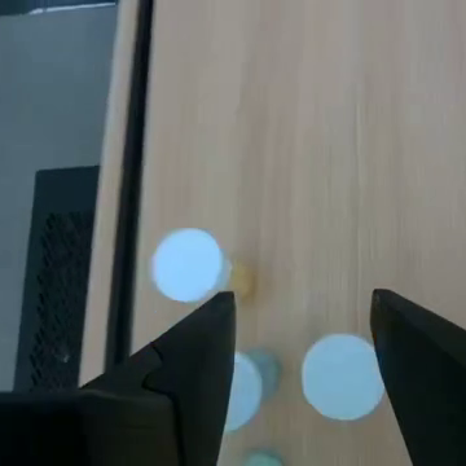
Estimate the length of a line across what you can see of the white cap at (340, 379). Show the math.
Physical span ≈ 2.6 cm
Edge pixels: (330, 336), (351, 420)
Apparent span = √((351 − 330)² + (420 − 336)²) = 87 px
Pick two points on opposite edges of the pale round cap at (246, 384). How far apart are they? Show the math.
Physical span ≈ 2.1 cm
Edge pixels: (241, 426), (250, 359)
Apparent span = √((250 − 241)² + (426 − 359)²) = 68 px
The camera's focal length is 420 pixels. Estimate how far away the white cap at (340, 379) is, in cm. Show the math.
Distance from the camera = focal length × physical span / apparent span = 420 × 2.6 / 87 = 12.6 cm
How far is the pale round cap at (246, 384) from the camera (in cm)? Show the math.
Distance from the camera = focal length × physical span / apparent span = 420 × 2.1 / 68 = 13.0 cm
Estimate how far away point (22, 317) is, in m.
0.569
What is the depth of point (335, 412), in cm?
13.0
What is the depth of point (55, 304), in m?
0.566
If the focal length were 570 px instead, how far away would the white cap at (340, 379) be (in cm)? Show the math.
Distance from the camera = focal length × physical span / apparent span = 570 × 2.6 / 87 = 17.0 cm
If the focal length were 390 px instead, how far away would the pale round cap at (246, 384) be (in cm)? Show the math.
Distance from the camera = focal length × physical span / apparent span = 390 × 2.1 / 68 = 12.0 cm
